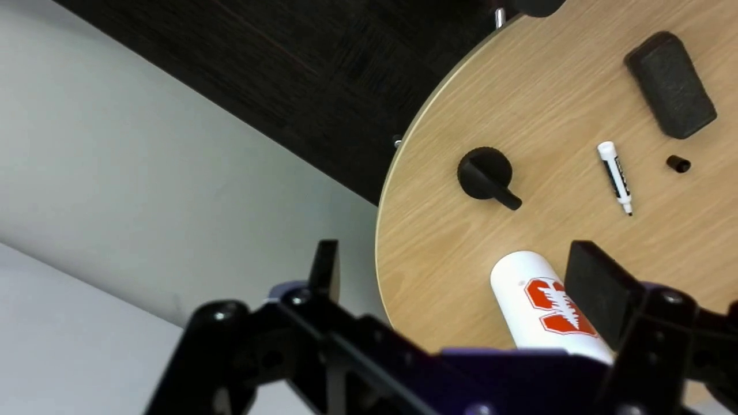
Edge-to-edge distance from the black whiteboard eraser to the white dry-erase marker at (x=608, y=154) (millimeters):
51 mm
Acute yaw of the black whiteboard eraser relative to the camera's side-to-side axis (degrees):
49 deg
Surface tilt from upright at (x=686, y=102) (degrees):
88 deg
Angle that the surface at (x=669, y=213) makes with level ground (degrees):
0 deg
